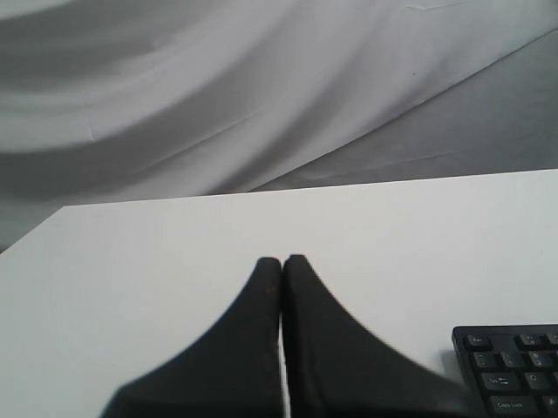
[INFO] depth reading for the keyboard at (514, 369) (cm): 28.6
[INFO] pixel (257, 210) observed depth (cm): 59.0
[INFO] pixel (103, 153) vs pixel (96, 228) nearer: pixel (96, 228)
